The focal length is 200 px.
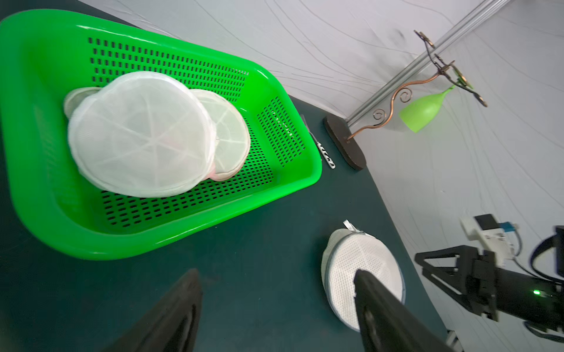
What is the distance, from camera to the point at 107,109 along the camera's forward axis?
0.775 ft

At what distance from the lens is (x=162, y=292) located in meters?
0.23

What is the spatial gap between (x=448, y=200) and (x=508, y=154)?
174mm

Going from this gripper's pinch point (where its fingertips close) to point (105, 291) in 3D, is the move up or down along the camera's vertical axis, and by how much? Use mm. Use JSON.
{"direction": "down", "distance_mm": 67}

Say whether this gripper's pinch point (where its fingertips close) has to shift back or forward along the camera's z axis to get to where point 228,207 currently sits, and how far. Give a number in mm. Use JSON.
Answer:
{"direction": "forward", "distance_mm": 133}

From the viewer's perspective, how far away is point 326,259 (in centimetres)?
37.2

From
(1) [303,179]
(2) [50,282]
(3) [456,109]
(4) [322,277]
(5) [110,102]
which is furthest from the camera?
(3) [456,109]

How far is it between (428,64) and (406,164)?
32.7 cm

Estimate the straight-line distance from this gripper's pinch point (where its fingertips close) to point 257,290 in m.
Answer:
0.23

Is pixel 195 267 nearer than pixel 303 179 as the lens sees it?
Yes

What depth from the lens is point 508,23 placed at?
0.54m

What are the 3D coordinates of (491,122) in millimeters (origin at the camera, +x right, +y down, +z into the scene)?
(591, -124, 547)

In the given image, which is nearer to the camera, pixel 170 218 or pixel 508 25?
pixel 170 218

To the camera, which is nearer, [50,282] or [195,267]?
[50,282]

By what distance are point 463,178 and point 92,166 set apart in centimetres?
83.0

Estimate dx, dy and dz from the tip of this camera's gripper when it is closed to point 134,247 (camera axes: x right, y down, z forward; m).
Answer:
(-0.115, 0.008, 0.063)

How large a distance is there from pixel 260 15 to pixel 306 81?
0.816 ft

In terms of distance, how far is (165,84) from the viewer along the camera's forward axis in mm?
264

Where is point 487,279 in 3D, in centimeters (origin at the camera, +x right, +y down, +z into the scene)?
(29.7, 14.7, 28.1)

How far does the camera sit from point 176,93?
0.887ft

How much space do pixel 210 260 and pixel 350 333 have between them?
282mm

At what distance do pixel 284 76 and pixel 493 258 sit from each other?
595 mm

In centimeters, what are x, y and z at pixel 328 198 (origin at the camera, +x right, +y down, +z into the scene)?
(12.7, 6.9, 50.4)

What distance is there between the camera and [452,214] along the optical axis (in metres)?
0.59

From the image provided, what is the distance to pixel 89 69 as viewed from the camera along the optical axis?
25.1 centimetres

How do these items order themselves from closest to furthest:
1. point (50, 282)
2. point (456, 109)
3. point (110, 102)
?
point (50, 282) → point (110, 102) → point (456, 109)

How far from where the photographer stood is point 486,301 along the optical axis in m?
0.28
